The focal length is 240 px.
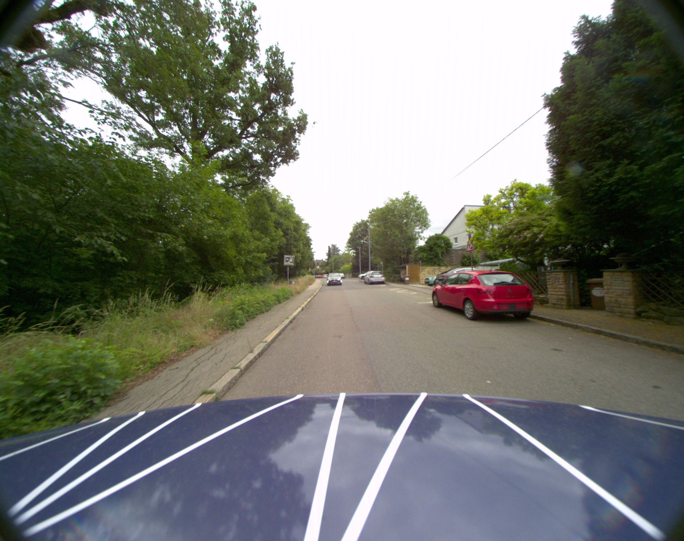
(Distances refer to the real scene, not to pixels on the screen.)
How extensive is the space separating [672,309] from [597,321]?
1241mm

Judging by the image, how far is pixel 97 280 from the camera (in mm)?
7396

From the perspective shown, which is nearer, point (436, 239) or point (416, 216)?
point (436, 239)

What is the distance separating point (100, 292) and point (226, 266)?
5489 millimetres

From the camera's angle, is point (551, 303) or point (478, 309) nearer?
point (478, 309)

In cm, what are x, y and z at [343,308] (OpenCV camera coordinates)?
(1, 154, 1059)

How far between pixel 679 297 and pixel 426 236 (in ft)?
75.9

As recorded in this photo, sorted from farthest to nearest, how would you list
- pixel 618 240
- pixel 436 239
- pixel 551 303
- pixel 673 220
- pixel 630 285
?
pixel 436 239
pixel 551 303
pixel 618 240
pixel 630 285
pixel 673 220

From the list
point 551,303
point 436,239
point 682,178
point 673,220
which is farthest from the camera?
point 436,239

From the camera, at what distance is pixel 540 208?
10788 millimetres

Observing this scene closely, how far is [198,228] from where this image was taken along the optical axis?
8.19m

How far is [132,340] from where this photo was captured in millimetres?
4441

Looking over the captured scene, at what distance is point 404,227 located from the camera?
27.1m

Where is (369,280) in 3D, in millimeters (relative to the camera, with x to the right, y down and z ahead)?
(2860, 826, 25984)

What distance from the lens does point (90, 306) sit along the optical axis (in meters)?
6.52

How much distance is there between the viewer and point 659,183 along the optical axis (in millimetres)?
4249

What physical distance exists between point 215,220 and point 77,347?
706 centimetres

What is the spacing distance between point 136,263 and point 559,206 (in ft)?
42.3

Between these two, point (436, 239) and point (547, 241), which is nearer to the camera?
point (547, 241)

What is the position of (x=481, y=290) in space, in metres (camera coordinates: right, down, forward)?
(3.78, 0.46, 6.55)

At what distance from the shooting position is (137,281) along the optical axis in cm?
760

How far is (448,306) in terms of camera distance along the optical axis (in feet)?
26.8

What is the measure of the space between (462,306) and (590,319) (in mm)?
3129
